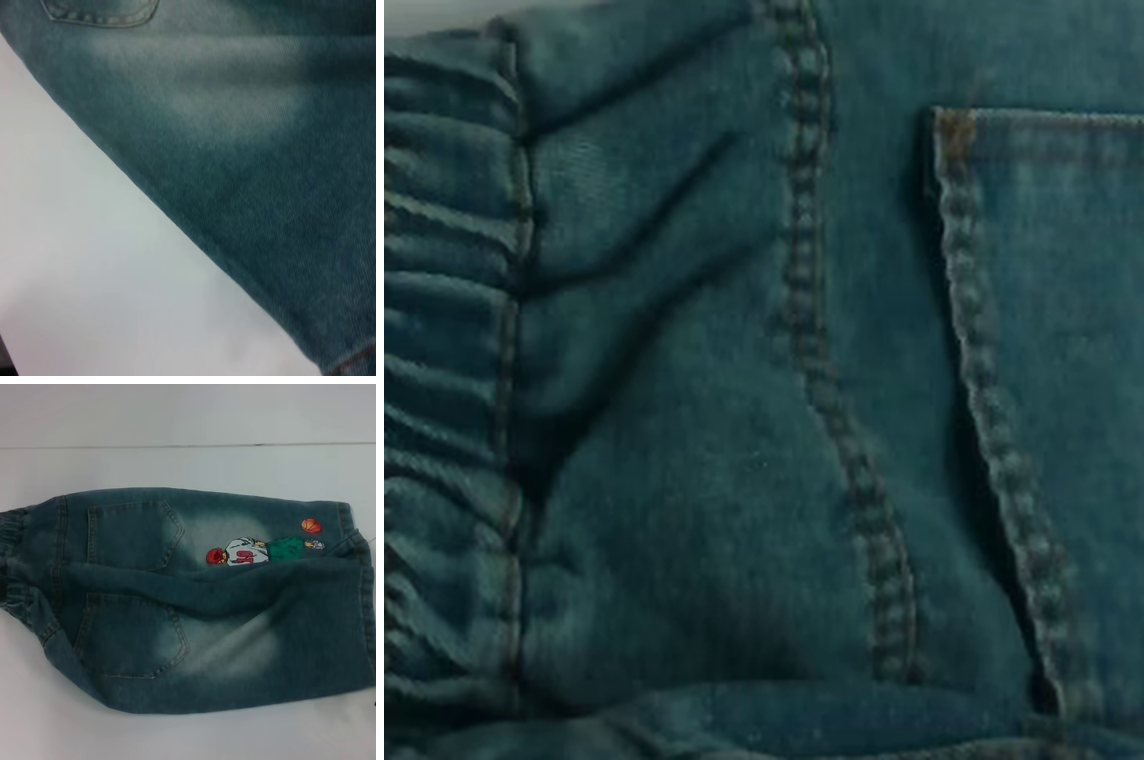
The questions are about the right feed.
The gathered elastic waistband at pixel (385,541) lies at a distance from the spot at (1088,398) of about 136mm.
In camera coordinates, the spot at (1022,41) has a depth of 317mm.
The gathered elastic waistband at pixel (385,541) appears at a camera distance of 221mm.
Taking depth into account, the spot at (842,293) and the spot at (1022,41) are 66mm apart.
